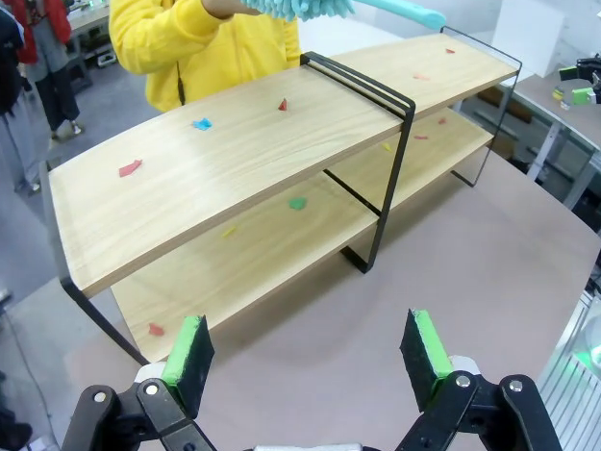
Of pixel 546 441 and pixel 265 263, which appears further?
pixel 265 263

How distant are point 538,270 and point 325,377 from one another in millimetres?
528

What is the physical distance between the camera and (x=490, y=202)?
2.563ft

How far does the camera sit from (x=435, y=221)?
74.4 centimetres

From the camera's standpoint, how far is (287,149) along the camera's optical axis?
0.363 m

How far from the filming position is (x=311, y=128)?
39.1cm

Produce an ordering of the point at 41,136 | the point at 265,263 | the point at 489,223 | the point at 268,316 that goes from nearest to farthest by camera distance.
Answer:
the point at 265,263, the point at 268,316, the point at 489,223, the point at 41,136

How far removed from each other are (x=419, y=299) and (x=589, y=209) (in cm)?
242.8

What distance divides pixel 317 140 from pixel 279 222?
0.631 ft

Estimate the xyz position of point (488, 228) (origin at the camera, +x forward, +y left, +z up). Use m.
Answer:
(0.727, -0.434, -0.003)

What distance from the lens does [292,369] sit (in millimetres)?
533

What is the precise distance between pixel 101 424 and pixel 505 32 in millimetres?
3198

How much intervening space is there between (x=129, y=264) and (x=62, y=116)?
2563 millimetres

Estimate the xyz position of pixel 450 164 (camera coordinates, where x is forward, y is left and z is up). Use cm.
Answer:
(62.0, -28.7, 11.8)

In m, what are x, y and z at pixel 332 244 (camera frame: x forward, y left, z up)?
(0.517, -0.047, -0.029)

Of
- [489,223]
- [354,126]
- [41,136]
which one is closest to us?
[354,126]

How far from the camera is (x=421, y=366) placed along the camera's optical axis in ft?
0.358

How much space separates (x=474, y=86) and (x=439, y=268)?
0.361 metres

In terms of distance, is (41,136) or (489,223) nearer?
(489,223)

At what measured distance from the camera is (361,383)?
0.512 metres

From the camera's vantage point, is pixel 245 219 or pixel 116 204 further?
pixel 245 219

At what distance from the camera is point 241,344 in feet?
1.855

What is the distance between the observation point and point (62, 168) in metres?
0.340
